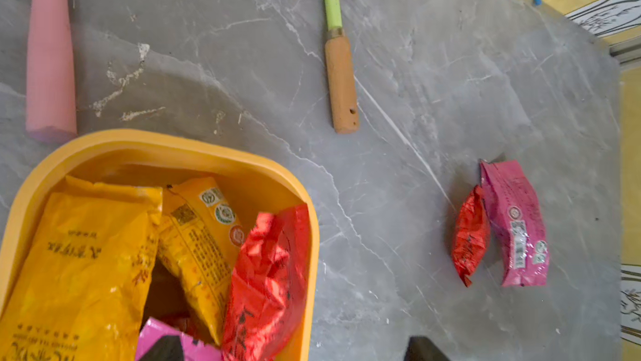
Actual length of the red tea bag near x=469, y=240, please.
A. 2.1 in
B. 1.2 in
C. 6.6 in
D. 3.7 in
D.
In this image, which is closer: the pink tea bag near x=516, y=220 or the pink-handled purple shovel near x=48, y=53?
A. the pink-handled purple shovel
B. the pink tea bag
A.
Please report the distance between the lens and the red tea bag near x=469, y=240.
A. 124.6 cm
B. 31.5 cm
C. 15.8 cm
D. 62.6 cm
B.
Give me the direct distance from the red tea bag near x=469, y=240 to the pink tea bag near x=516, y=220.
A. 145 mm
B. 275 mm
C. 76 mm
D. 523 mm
C.
